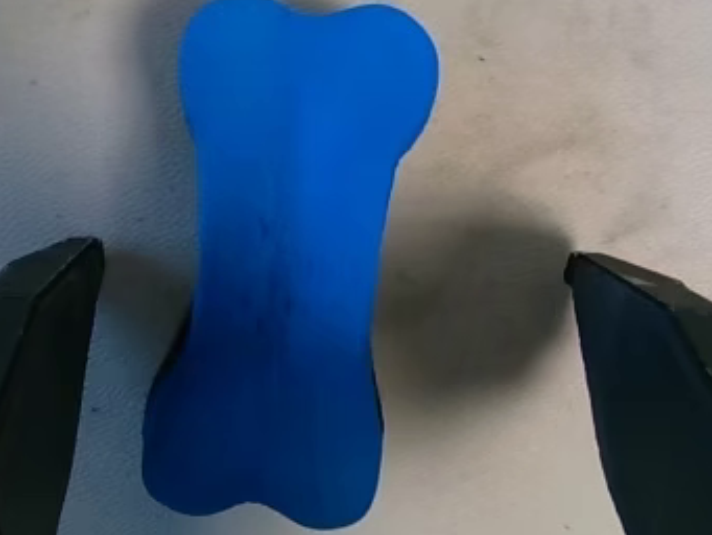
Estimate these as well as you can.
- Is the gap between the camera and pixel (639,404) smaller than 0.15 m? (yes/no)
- Yes
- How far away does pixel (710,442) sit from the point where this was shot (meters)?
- The depth is 0.09 m.
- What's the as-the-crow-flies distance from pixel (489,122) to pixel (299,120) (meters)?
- The distance is about 0.03 m.
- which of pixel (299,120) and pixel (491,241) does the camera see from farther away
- Pixel (491,241) is further away.
